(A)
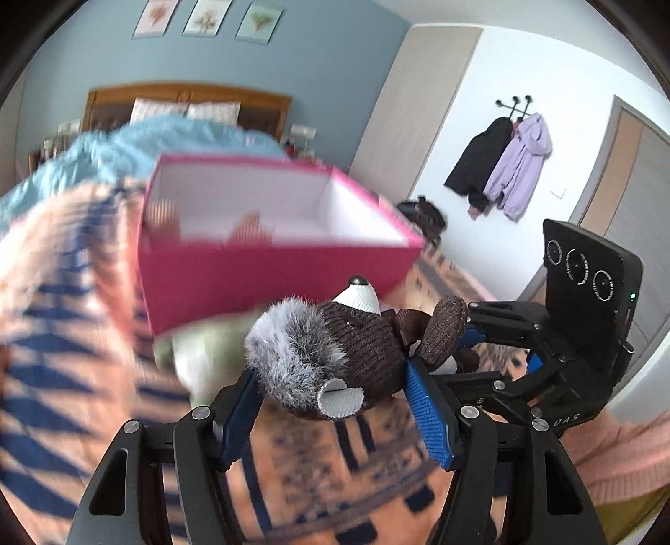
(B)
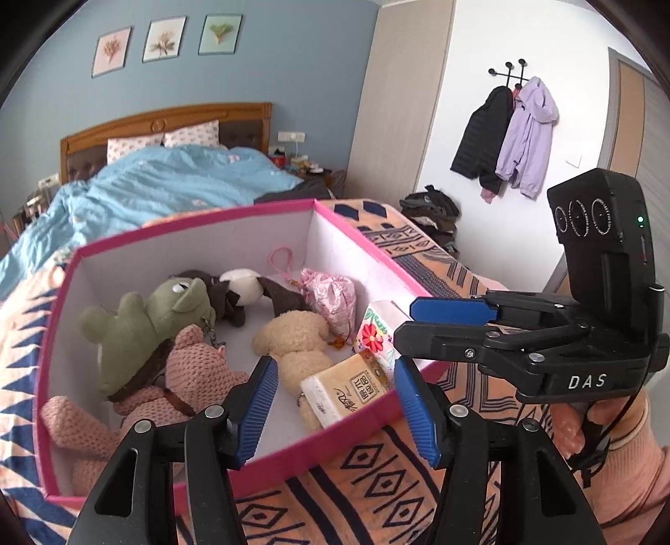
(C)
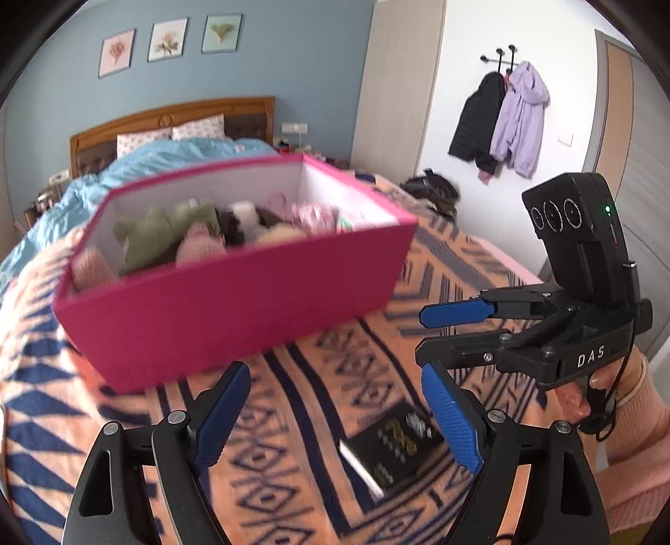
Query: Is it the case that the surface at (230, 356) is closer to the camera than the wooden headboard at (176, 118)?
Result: Yes
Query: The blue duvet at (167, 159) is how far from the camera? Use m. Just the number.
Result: 1.067
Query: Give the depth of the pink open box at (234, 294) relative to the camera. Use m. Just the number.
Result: 0.159
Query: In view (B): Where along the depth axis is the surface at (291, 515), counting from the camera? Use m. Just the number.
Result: 0.141
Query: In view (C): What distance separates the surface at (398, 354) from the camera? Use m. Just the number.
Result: 0.239
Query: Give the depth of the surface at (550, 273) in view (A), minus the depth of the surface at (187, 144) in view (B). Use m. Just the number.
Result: -1.132
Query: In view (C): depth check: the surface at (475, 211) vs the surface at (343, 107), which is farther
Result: surface at (343, 107)
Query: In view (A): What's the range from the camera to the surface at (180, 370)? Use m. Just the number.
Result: 0.144
